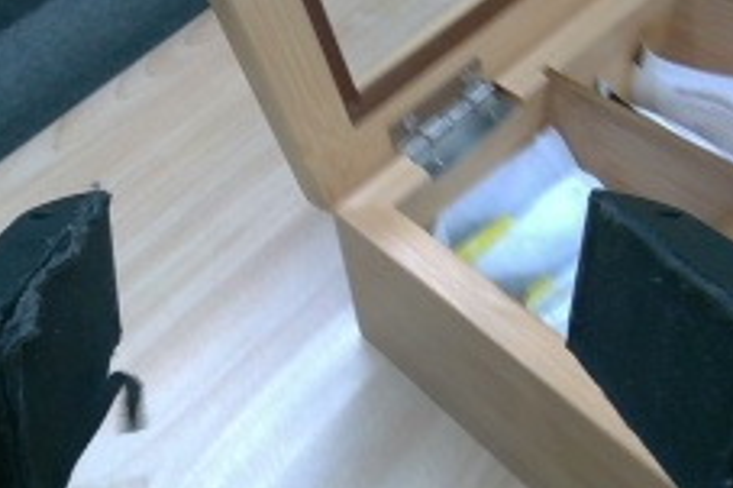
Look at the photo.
Can you tell me whether the hinge at (x=434, y=134) or the wooden box is closer to the camera?
=> The nearer one is the hinge.
Planning a pinch grasp on the hinge at (x=434, y=134): how wide is it?
=> About 0.018 metres across.
Now find how far the wooden box at (x=360, y=14) is from the hinge at (x=434, y=134).
=> Just about 0.179 metres.
